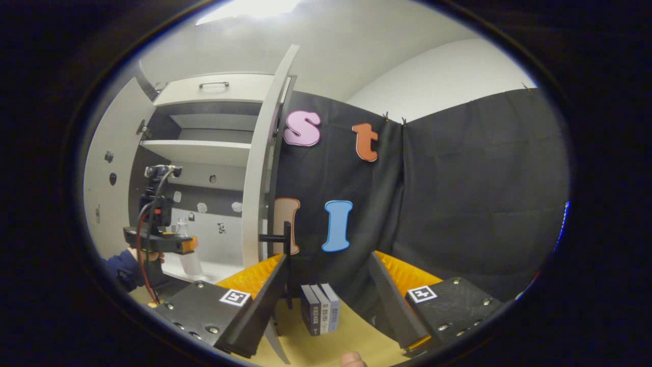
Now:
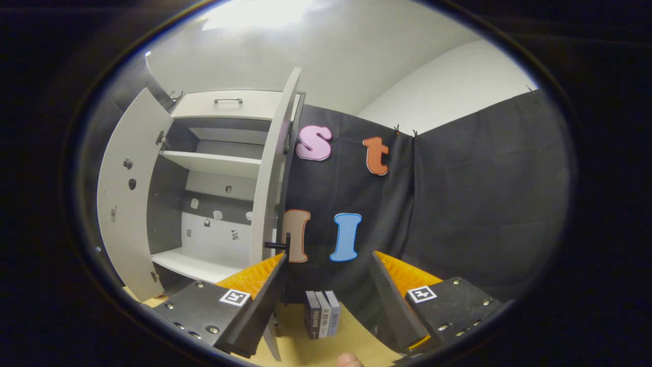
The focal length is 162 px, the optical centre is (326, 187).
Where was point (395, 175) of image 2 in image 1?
[384, 162]
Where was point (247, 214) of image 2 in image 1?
[233, 205]
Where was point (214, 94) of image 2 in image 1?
[199, 79]
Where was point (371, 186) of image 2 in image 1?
[361, 173]
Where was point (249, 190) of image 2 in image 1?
[236, 178]
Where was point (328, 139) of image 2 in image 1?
[317, 125]
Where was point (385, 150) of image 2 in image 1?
[374, 136]
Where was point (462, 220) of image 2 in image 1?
[455, 208]
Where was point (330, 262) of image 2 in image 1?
[322, 253]
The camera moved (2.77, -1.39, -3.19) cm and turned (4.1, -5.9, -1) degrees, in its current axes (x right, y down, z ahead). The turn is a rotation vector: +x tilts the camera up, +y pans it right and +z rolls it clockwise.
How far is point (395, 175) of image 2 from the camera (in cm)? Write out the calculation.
Match in image 1: (384, 162)
Lens distortion: small
With the camera's turn undone = (384, 162) rotated by (-4.1, 5.9, 1) degrees = (403, 174)
Parallax in x = 403 - 395 = 8 px, too small to triangulate
Estimated depth ~ 87.0 cm
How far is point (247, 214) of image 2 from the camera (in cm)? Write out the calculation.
Match in image 1: (233, 205)
Lens distortion: too large to triangulate
Estimated depth ~ 68.2 cm
